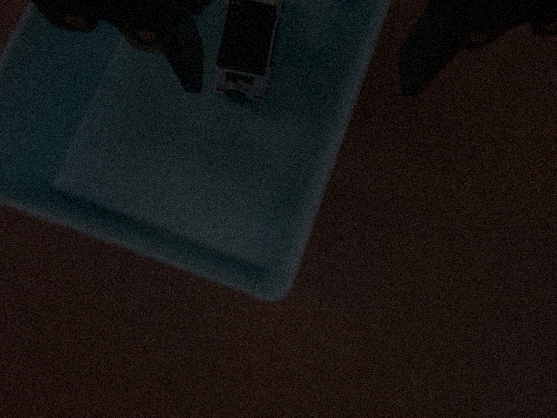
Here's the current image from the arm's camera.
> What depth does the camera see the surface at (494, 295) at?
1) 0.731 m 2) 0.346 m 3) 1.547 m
2)
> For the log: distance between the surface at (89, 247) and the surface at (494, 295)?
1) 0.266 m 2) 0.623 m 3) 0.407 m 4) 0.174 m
3)
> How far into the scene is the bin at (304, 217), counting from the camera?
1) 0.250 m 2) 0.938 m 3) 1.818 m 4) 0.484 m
1)
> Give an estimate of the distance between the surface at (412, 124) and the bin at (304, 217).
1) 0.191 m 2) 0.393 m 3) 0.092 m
1)
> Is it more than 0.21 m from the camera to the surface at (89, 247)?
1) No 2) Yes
2)
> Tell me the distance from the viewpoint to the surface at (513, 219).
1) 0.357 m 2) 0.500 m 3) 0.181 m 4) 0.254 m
1)
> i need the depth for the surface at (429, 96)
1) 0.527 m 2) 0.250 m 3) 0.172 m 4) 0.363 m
4)
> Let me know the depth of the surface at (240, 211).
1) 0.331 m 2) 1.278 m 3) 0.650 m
1)
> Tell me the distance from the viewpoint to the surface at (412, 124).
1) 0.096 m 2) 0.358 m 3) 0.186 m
2)
